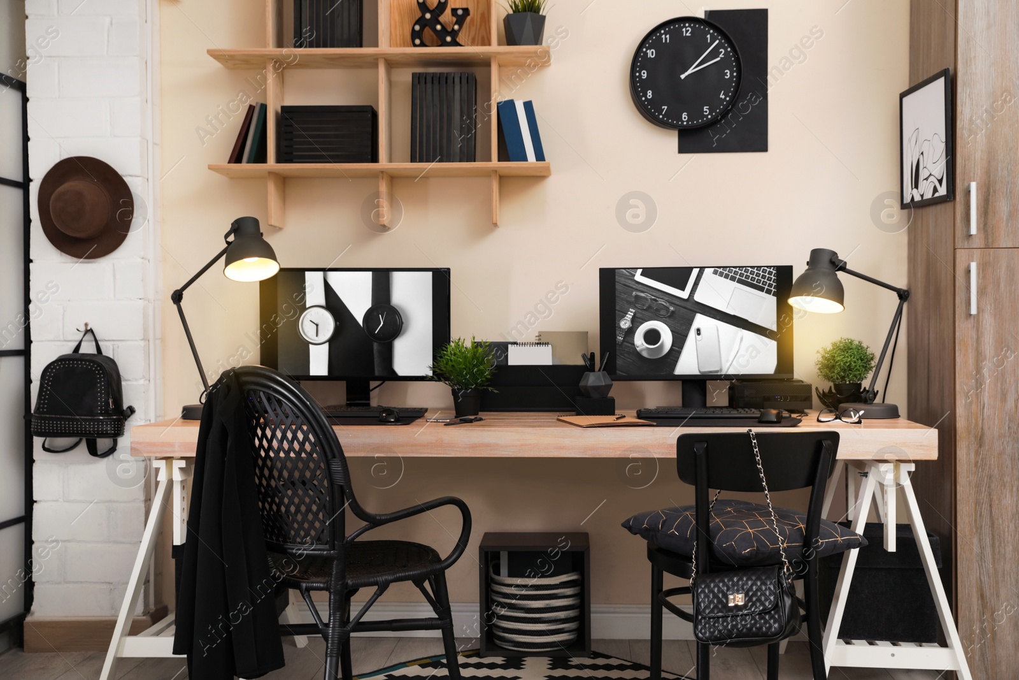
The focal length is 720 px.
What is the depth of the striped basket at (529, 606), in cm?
232.2
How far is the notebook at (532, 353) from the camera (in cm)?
240.8
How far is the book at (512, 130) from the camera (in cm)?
244.5
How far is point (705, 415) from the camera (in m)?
2.15
